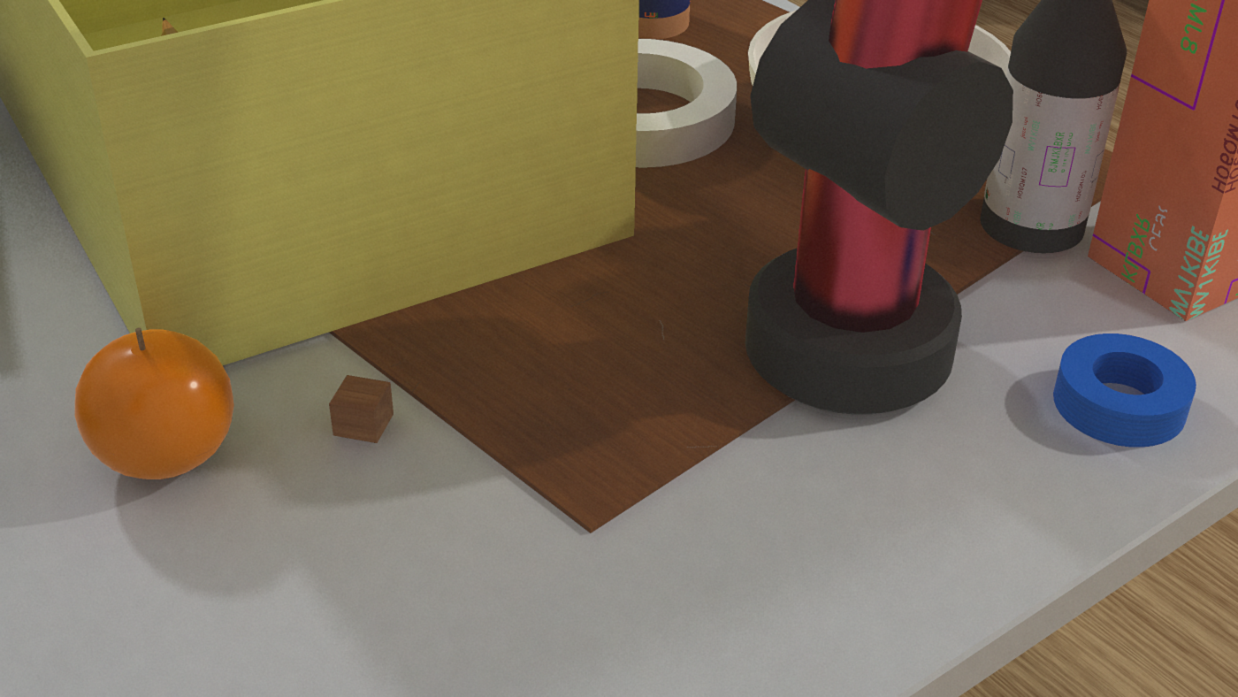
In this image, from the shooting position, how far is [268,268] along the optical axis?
71.6 cm

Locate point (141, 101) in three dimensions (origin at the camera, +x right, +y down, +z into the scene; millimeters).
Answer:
(-199, -103, 639)

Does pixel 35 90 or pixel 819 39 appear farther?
pixel 35 90

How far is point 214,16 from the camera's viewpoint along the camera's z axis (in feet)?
3.359

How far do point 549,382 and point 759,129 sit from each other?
15.5cm

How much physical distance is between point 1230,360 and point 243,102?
483mm

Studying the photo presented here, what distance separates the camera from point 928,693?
596 millimetres

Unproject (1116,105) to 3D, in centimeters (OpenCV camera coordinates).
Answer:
(72.2, -35.2, 222.4)

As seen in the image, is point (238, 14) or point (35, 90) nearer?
point (35, 90)

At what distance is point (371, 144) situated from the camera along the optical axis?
70.9 cm

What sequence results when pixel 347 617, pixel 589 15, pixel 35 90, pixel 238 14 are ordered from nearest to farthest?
1. pixel 347 617
2. pixel 589 15
3. pixel 35 90
4. pixel 238 14

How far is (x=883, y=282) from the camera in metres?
0.686

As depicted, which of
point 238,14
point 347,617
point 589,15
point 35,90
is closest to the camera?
point 347,617

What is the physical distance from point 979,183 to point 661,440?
18.0 cm

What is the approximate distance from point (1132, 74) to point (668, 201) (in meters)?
0.251

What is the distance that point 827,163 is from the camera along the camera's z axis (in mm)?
650

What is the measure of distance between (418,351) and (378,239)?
5.8 cm

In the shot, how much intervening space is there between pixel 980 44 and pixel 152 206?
49.2 centimetres

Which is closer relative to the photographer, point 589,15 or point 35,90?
point 589,15

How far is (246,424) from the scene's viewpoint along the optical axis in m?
0.704

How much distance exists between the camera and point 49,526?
2.132ft

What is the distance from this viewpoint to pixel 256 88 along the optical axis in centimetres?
66.3

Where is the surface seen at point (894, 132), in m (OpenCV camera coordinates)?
(0.110, -0.086, 0.613)
